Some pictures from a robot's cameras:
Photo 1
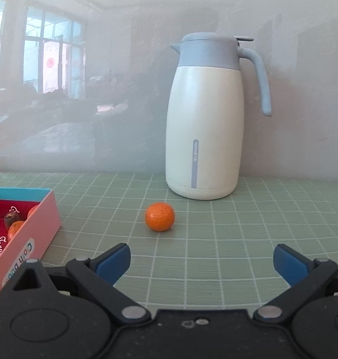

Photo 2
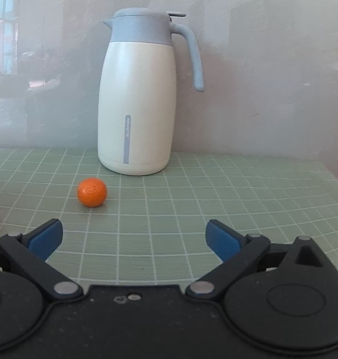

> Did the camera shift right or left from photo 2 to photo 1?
Left
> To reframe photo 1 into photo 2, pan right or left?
Right
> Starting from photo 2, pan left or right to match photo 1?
Left
